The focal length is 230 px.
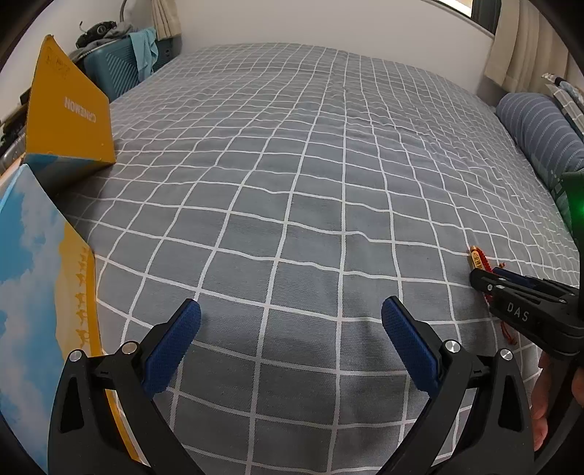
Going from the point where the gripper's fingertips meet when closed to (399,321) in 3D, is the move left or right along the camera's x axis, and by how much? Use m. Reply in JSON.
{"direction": "right", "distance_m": 0.051}

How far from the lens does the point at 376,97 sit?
1.470ft

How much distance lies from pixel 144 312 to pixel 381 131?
0.404m

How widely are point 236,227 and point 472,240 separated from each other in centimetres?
24.5

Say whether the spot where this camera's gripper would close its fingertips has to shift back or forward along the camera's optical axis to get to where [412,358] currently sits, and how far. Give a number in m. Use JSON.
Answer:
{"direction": "back", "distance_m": 0.058}

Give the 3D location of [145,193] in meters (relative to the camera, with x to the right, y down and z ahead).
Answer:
(-0.159, -0.051, 0.204)

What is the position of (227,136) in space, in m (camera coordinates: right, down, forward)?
(-0.088, -0.146, 0.283)

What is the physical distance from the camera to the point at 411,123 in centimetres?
37.4

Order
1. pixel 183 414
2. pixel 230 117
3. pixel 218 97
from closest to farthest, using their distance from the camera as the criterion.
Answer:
1. pixel 183 414
2. pixel 230 117
3. pixel 218 97

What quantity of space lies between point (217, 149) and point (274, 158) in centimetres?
7.9

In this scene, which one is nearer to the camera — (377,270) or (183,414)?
(183,414)

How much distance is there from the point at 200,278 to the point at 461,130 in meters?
0.668

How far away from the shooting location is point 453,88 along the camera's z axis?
57.2cm

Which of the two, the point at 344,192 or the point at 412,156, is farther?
the point at 412,156

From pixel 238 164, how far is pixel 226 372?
0.207m

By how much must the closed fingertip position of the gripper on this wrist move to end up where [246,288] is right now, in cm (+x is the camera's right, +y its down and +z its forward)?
(-2.9, -0.2, 1.7)

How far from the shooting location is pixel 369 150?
0.277 m

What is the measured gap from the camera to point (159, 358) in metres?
0.065

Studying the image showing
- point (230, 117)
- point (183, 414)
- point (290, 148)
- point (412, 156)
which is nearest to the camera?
point (183, 414)

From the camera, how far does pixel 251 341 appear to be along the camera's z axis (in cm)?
12.6

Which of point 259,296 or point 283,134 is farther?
point 283,134

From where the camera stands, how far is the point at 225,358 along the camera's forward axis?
11.8 centimetres

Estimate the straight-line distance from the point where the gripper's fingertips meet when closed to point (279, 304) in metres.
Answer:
0.015

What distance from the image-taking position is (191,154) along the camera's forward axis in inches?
10.00

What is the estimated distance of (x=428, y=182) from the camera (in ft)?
0.807

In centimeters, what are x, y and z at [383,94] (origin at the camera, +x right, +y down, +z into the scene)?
(24.7, -38.6, 46.7)

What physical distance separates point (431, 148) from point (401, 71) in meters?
0.562
